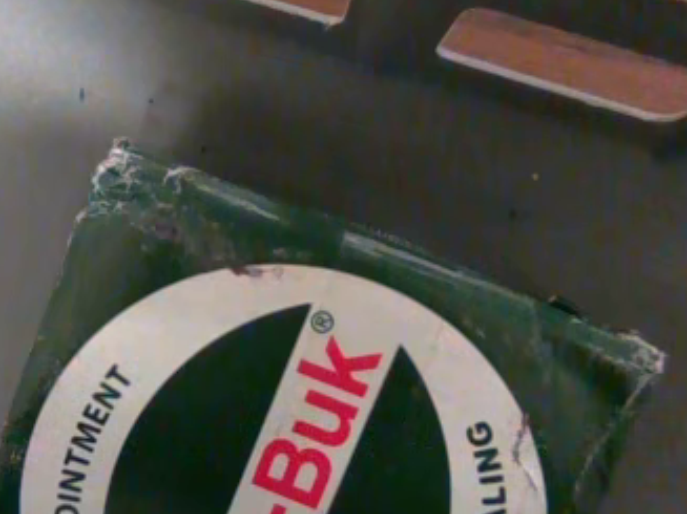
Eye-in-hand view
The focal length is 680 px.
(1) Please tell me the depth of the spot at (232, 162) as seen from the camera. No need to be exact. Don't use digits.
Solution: ten centimetres
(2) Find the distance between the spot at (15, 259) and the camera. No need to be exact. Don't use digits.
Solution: nine centimetres
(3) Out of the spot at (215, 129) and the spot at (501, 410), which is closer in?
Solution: the spot at (501, 410)
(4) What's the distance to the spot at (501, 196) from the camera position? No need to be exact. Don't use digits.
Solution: ten centimetres
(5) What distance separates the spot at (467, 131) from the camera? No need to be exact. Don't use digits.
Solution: ten centimetres
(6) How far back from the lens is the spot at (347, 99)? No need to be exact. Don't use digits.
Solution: ten centimetres
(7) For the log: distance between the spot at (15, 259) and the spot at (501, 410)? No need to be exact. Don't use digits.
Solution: seven centimetres
